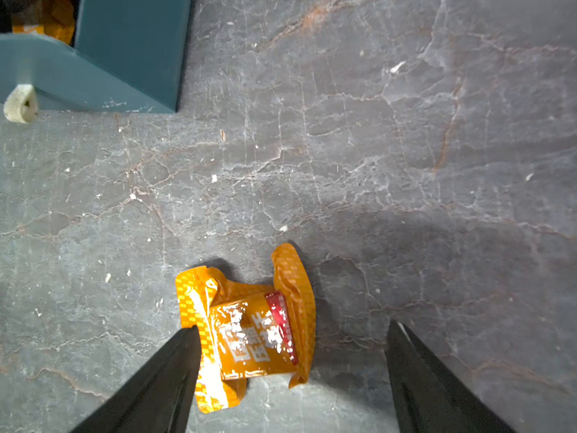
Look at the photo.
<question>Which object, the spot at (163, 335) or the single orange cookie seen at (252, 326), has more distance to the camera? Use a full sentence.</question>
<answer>When the spot at (163, 335) and the single orange cookie seen at (252, 326) are compared by camera distance, the farther is the spot at (163, 335).</answer>
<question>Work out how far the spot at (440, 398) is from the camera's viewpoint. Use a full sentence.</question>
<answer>The estimated depth of the spot at (440, 398) from the camera is 7.0 cm.</answer>
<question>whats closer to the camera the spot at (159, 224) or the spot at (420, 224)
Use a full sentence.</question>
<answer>Looking at the spot at (159, 224) and the spot at (420, 224), the camera sits closer to the spot at (420, 224).</answer>
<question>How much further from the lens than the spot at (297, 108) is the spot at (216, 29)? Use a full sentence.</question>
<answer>Along the optical axis, the spot at (216, 29) is offset behind the spot at (297, 108) by 2.0 cm.</answer>
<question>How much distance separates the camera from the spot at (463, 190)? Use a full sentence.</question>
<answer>The photo places the spot at (463, 190) at a depth of 10.7 cm.</answer>
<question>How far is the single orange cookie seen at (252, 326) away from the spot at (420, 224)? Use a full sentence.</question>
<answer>From the single orange cookie seen at (252, 326) to the spot at (420, 224) it is 8.9 cm.</answer>
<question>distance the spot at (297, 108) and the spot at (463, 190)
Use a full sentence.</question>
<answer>The distance separating the spot at (297, 108) and the spot at (463, 190) is roughly 9.0 cm.</answer>
